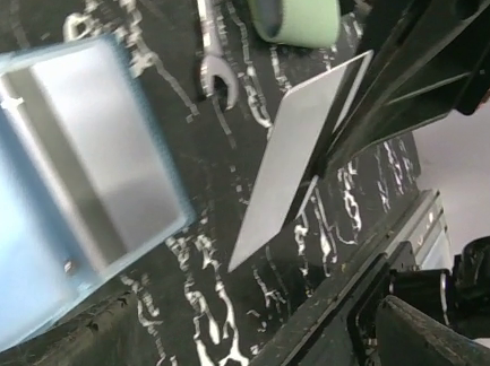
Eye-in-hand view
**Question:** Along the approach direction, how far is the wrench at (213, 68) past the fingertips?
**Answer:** 20.1 centimeters

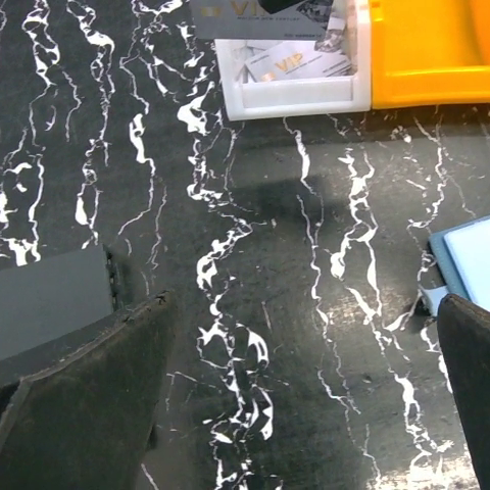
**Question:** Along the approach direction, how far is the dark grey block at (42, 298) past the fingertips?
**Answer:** 10.1 centimeters

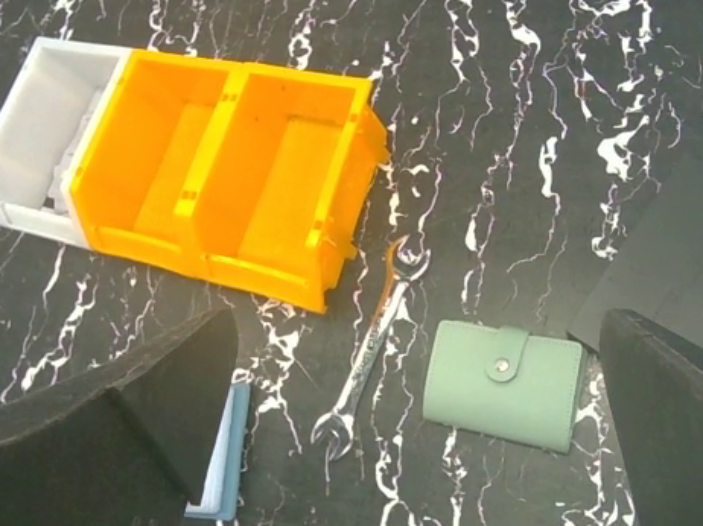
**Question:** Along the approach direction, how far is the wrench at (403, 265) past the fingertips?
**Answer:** 24.7 centimeters

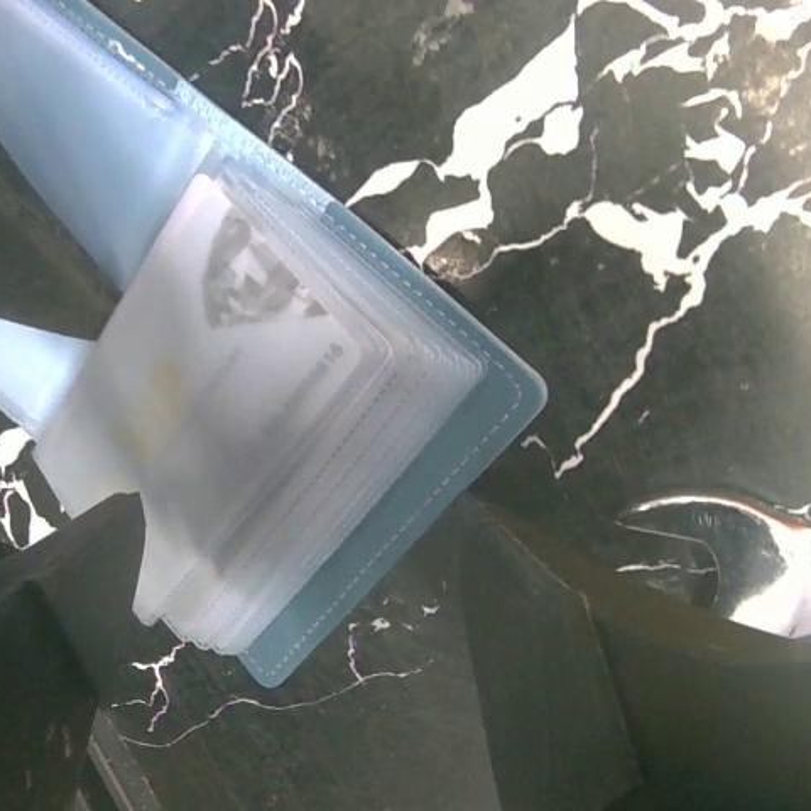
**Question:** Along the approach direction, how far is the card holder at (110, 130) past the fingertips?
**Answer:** 6.8 centimeters

